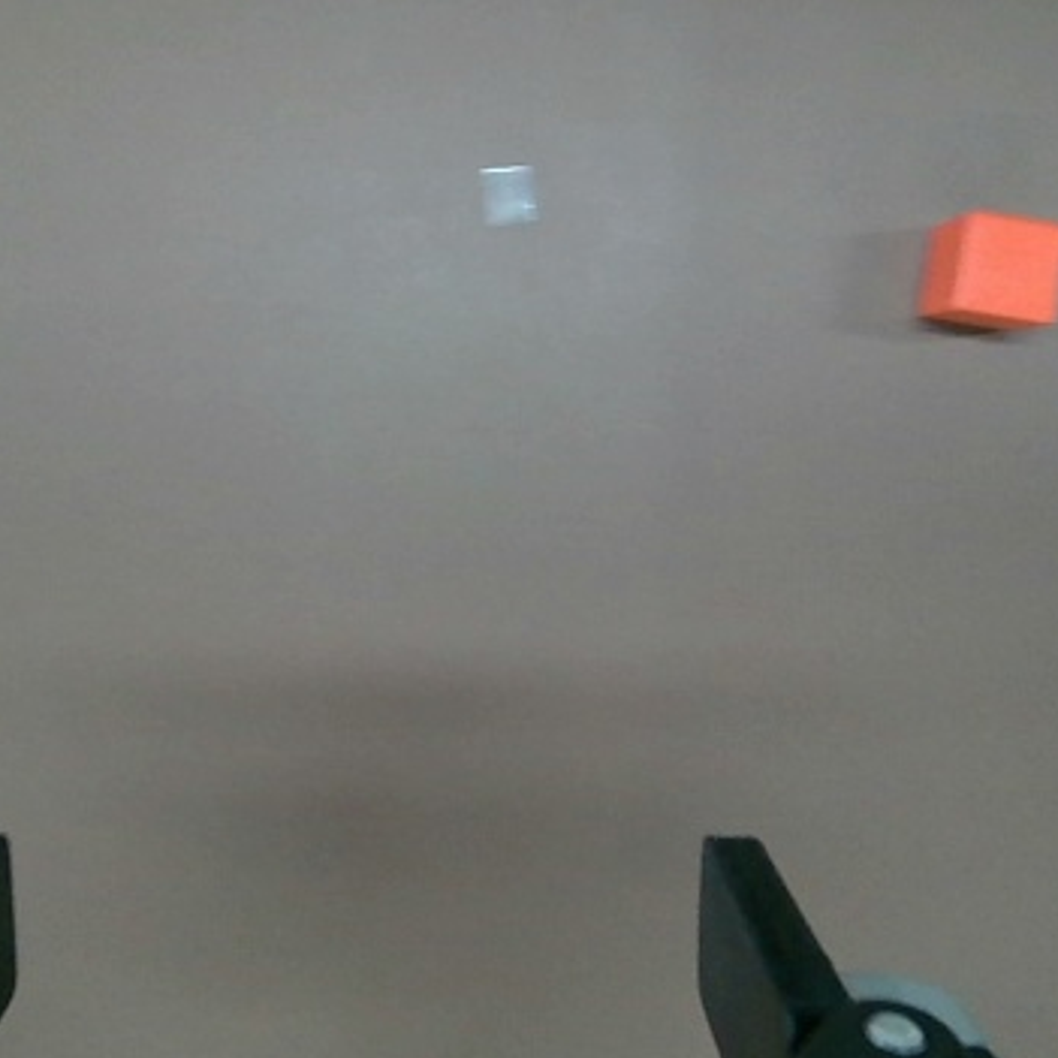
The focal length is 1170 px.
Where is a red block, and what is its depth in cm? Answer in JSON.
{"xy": [999, 269], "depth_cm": 56.0}
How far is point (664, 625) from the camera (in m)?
0.622
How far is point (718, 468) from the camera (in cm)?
61.7
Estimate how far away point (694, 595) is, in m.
0.620
